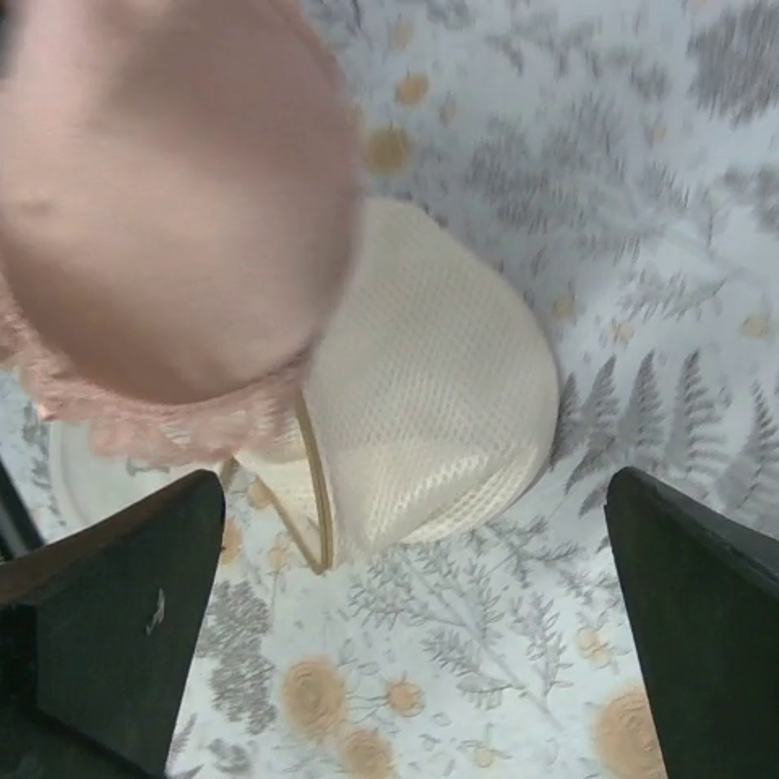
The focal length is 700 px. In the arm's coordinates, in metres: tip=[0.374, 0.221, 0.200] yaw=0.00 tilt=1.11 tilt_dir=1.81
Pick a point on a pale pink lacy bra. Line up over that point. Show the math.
Pale pink lacy bra: at (130, 260)
Where the gripper would land: (606, 503)
Error right in the picture: about -0.061 m
Error up in the picture: about 0.052 m
Picture right, in the arm's axes = (cos(yaw), sin(yaw)) = (cos(0.00), sin(0.00)) = (1.000, 0.000)
Picture up, in the arm's axes = (-sin(yaw), cos(yaw)) = (0.000, 1.000)
Move = error right * picture right + error up * picture up = -0.061 * (1.000, 0.000) + 0.052 * (0.000, 1.000) = (-0.061, 0.052) m
Target = tip + move = (0.374, 0.221) + (-0.061, 0.052) = (0.313, 0.273) m
Distance to move = sqrt((-0.061)^2 + 0.052^2) = 0.080 m
Already lined up (within 0.02 m)? 0.080 >= 0.02, so no
